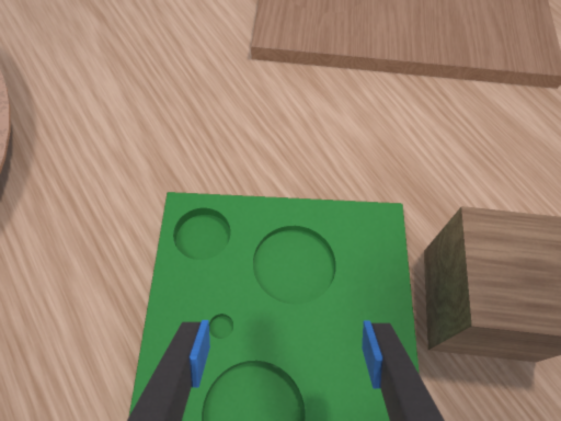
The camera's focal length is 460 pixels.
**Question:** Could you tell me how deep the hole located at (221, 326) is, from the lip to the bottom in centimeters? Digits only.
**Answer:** 0.4

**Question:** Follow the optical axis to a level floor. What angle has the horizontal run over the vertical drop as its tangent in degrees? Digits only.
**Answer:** 27

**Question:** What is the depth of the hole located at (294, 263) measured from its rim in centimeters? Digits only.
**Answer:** 0.5

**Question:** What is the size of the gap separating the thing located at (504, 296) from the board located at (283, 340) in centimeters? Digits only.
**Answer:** 0.8

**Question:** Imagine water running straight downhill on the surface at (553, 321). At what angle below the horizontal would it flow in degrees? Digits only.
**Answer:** 0

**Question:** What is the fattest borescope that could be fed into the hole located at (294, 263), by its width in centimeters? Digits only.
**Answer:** 3.6

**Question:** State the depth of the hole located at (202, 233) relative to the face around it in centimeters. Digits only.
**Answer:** 0.7

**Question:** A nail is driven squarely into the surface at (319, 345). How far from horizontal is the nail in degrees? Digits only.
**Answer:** 90

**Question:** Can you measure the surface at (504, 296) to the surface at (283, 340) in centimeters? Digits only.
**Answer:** 8.2

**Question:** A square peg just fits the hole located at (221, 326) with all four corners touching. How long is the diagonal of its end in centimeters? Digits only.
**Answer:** 1.0

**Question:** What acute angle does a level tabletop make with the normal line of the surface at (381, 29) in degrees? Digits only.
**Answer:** 90

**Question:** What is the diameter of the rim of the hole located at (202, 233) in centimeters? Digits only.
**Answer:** 2.5

